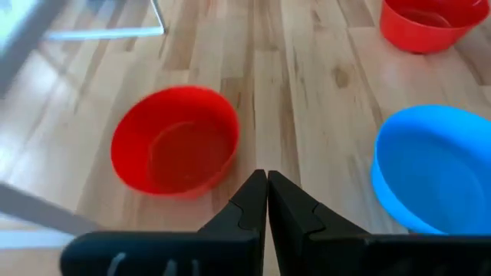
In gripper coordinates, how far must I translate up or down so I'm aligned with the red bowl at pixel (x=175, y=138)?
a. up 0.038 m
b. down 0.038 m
b
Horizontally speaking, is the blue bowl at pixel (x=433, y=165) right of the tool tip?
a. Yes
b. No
a
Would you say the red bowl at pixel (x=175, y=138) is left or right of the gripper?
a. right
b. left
b
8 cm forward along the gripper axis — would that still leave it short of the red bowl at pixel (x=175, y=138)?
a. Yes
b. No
a
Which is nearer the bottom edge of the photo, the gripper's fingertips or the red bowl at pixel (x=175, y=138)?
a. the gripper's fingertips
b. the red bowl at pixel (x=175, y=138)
a
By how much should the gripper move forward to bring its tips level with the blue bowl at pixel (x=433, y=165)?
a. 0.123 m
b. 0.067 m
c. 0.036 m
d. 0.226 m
a
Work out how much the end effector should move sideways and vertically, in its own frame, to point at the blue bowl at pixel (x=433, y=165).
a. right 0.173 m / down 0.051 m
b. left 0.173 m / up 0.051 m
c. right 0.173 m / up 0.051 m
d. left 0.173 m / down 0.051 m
a
